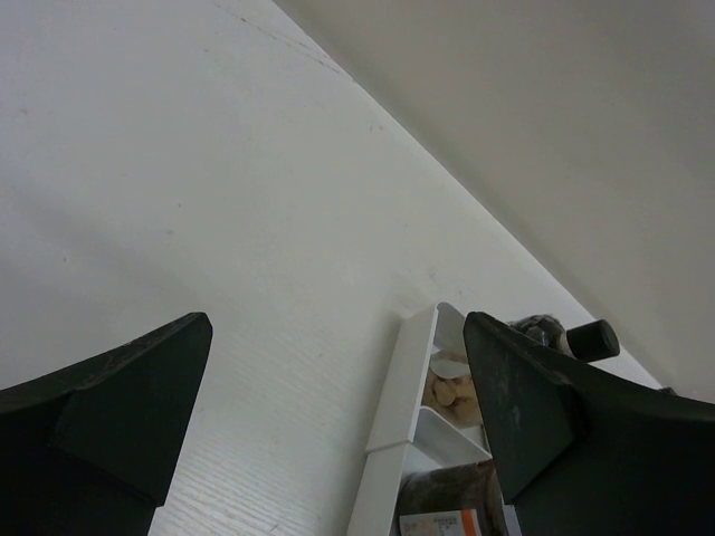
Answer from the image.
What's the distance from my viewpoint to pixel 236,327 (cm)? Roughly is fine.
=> ~28 centimeters
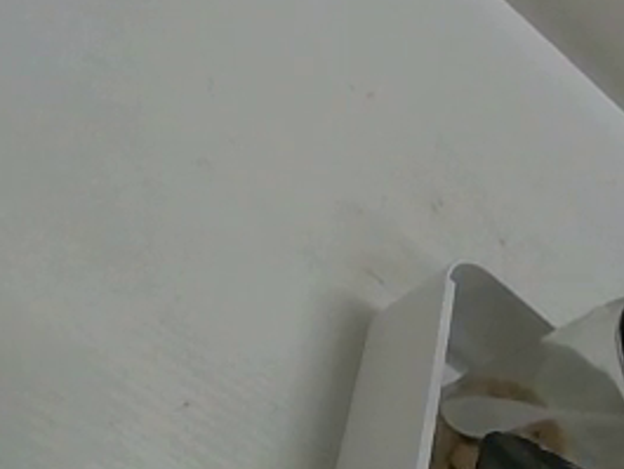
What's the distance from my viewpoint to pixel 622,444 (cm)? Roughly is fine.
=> ~27 centimeters
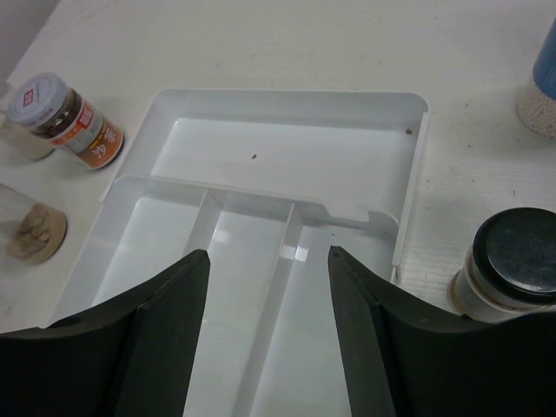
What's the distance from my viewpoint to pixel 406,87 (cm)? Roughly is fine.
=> ~31 centimeters
